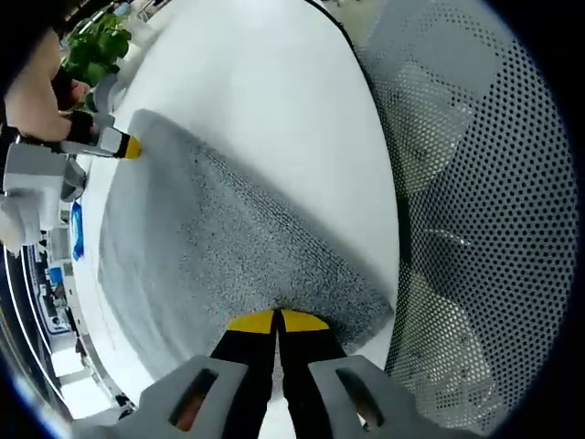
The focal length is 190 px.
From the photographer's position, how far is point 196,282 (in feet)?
0.457

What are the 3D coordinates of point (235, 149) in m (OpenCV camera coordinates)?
(-0.038, -0.055, 0.136)

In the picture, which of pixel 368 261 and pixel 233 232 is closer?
pixel 368 261

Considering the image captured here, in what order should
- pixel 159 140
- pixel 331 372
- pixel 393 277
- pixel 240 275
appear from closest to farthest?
pixel 331 372 < pixel 393 277 < pixel 240 275 < pixel 159 140

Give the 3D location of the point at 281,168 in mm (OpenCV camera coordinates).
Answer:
(-3, -35, 124)

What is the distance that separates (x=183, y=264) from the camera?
0.474 feet

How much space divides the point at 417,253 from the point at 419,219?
20 millimetres

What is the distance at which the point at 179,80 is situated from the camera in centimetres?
17.1

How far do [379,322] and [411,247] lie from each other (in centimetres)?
5.0

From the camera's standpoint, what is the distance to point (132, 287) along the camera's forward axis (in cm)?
17.7

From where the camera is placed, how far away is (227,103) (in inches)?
5.55

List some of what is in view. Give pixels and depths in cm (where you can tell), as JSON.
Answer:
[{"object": "grey terry towel", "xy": [219, 247], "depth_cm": 13.1}, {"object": "white table", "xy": [274, 101], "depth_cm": 12.6}, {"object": "perforated grey chair", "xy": [475, 219]}]

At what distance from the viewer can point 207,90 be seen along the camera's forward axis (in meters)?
0.151

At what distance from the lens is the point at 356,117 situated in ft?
0.354

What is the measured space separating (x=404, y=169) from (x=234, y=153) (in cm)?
11.9

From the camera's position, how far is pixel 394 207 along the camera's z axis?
0.101m

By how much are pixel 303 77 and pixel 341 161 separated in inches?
3.10

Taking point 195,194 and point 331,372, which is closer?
point 331,372
